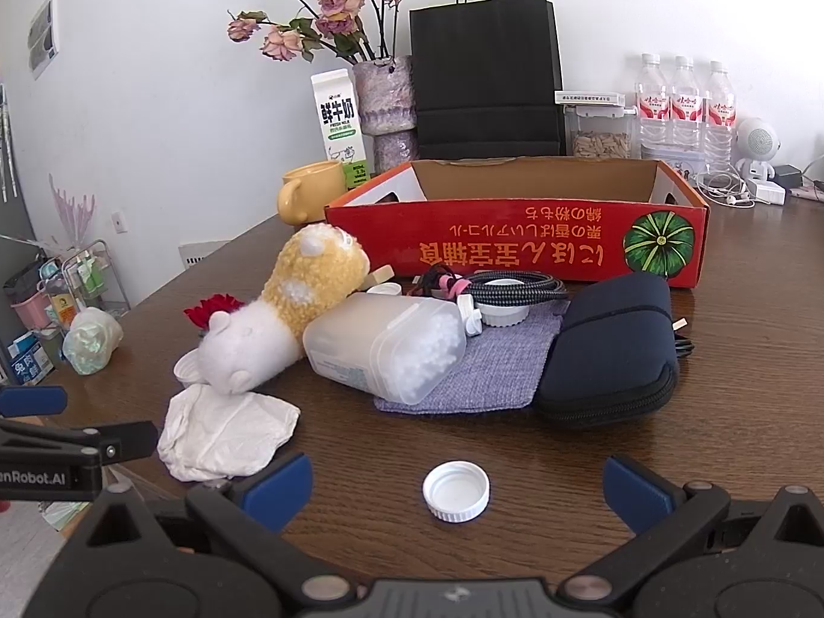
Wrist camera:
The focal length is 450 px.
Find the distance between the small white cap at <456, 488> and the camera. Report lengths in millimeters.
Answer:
197
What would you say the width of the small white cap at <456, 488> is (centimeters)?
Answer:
3.0
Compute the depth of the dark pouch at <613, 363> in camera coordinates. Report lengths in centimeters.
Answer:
20.8
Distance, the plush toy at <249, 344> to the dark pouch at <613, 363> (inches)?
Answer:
8.3
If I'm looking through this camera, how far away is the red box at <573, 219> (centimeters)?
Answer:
32.6
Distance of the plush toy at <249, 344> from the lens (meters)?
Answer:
0.257
